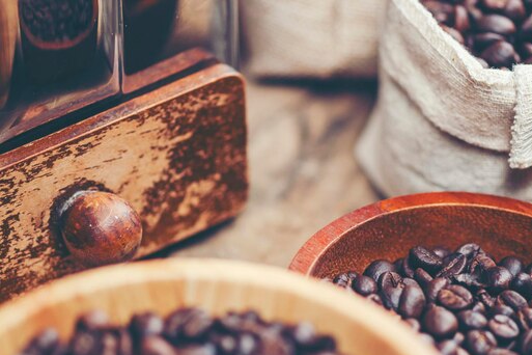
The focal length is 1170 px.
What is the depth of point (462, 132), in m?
0.344
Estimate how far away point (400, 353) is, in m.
0.244
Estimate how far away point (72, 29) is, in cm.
30.8
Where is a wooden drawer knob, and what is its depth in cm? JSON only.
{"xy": [100, 228], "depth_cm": 31.4}
